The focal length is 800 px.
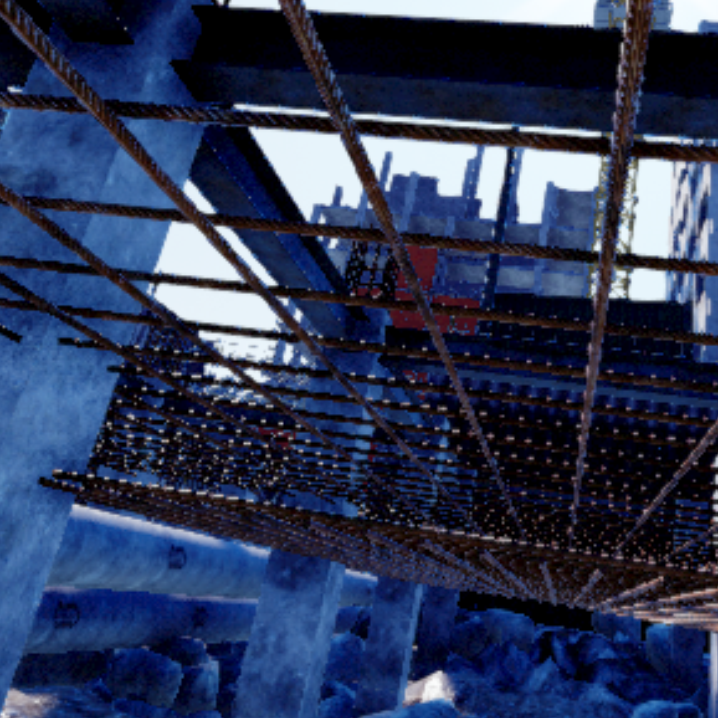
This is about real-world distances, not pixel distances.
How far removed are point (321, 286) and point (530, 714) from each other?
10092 millimetres

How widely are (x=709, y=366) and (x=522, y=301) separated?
1547cm

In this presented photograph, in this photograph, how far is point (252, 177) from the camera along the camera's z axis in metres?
5.69

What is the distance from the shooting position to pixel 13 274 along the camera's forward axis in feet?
11.8

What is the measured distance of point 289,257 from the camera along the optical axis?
20.4 feet

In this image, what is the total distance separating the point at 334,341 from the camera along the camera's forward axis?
2766 millimetres

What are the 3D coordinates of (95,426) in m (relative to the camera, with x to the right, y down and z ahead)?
(-1.16, 0.26, 3.95)

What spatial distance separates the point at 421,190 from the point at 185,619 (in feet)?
228

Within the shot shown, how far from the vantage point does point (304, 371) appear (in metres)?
3.26

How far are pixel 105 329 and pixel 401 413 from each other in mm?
7471

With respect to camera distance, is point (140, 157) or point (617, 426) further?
point (617, 426)

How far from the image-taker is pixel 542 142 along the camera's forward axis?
1.28 metres

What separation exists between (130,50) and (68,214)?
0.89 meters

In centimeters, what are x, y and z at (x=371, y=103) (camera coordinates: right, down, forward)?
(7, -130, 388)

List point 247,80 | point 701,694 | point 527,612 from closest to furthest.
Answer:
point 247,80 → point 701,694 → point 527,612

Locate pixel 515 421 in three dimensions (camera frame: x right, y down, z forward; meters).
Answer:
(0.69, 0.24, 3.41)

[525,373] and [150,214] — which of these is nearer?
[150,214]

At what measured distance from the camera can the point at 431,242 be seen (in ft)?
5.84

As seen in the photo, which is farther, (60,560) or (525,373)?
(525,373)

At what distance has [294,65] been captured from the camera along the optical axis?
13.0 ft

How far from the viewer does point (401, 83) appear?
3653mm

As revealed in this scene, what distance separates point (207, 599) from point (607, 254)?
1144 cm

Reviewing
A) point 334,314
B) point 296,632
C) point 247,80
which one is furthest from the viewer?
point 296,632
